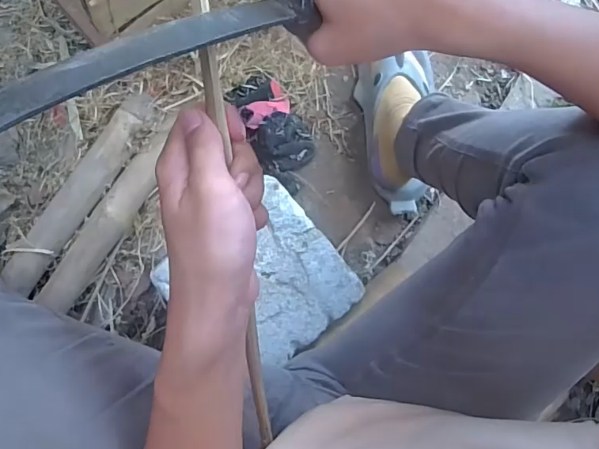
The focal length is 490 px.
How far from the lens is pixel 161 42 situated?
232mm

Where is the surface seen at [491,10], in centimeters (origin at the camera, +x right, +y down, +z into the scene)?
(10.4, -11.3, 22.6)

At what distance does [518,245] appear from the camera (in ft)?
0.969

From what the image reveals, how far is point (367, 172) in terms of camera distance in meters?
0.719

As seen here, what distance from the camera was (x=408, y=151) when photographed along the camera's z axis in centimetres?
57.9

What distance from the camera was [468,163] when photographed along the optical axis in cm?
41.6

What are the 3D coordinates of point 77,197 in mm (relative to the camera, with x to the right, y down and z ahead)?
(-285, -35, 583)

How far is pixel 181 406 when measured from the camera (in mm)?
267

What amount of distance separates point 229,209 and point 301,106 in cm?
47.5

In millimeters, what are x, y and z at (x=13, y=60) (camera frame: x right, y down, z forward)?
(-427, -251, 614)

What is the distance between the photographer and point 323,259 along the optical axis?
59.5 centimetres

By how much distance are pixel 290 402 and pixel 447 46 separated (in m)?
0.347

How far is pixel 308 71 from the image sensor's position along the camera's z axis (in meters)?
0.691

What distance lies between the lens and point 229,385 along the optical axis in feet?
0.932
